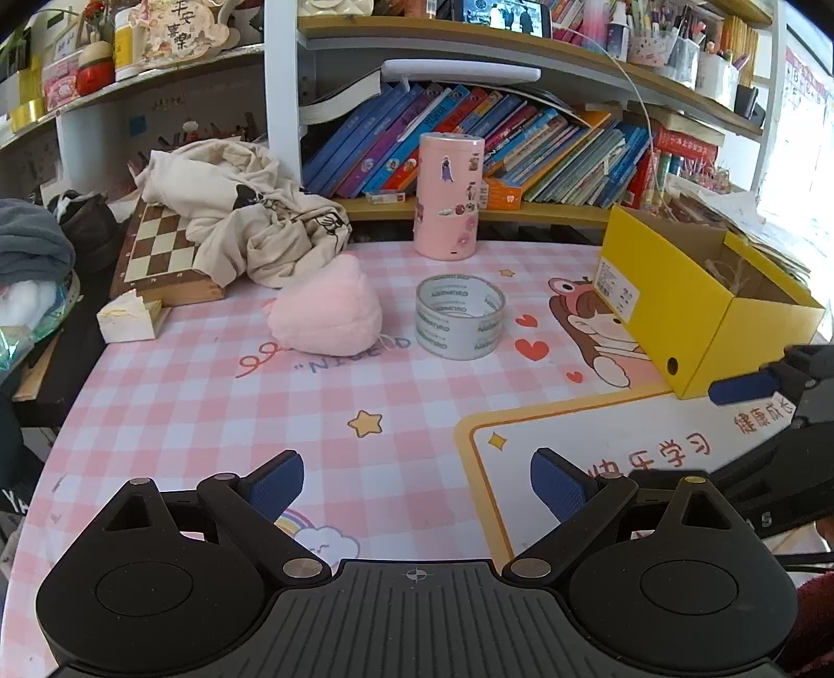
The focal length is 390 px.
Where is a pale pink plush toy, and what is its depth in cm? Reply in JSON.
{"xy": [327, 308], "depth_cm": 30.2}
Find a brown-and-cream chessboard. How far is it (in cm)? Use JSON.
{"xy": [159, 245], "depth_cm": 38.1}
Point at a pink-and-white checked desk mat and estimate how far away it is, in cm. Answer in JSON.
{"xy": [219, 397], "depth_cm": 29.8}
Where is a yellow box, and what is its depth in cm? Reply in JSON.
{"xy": [694, 313], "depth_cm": 29.2}
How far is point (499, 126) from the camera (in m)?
0.54
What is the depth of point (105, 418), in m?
0.27
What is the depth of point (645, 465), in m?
0.26
